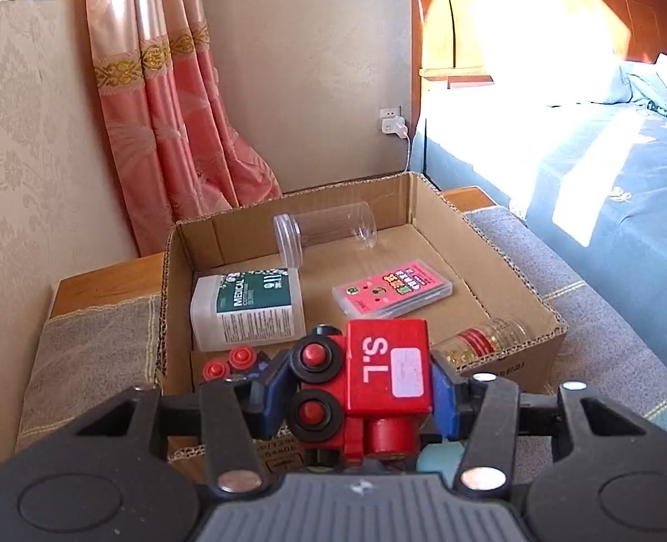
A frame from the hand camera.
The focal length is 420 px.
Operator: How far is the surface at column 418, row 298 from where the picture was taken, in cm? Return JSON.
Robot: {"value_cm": 33.2}
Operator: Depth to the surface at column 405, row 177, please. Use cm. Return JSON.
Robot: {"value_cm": 41.9}
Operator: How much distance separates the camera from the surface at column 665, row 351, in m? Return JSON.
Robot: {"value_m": 0.548}
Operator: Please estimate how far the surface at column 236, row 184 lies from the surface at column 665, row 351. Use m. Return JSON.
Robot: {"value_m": 1.145}
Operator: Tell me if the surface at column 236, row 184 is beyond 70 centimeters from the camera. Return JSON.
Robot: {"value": true}
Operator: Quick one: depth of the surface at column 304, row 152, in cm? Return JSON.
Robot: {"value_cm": 147.2}
